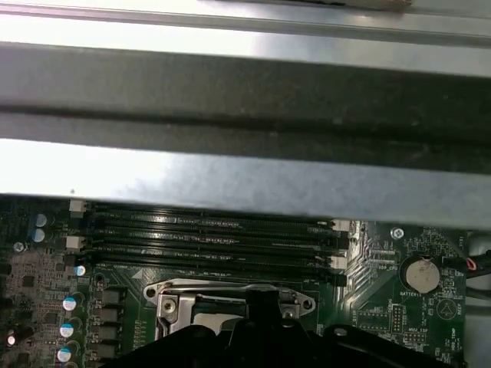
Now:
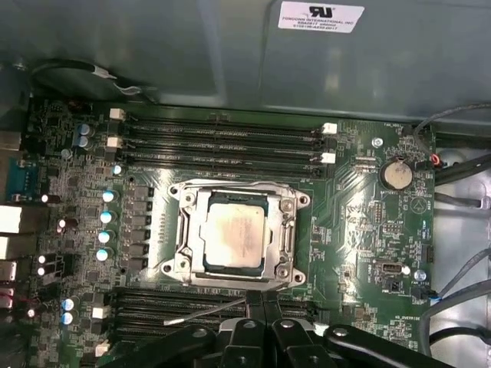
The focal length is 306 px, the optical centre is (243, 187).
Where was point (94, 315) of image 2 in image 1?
out of view
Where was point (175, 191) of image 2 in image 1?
[152, 293]
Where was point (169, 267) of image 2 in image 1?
out of view
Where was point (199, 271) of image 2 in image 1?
out of view
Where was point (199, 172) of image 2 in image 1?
[182, 269]
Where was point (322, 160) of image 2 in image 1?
[331, 264]
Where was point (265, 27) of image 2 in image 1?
hidden
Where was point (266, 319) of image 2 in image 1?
on the gripper
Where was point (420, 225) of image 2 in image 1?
[448, 334]
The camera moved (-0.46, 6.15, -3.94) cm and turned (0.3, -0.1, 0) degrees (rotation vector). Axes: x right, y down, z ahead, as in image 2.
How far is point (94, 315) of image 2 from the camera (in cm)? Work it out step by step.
Same point in image 1: out of view, so can't triangulate
Depth by eye ≈ 19.7 cm
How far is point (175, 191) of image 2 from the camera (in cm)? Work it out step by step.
Same point in image 1: (152, 293)
Lens distortion: small
Corrected for the turn = (152, 293) rotated by (-0.3, 0.1, 0) degrees = (152, 295)
Shift in y = 295 - 191 = 104 px
Pixels from centre = 295 - 187 = 108 px
Depth = (focal length · move down - pixels from centre · move ahead) / shift = (306 · 6.15 - 108 · (-3.94)) / 104 = (1881.9 - (-425.52)) / 104 = 2307.42 / 104 = 22.2 cm
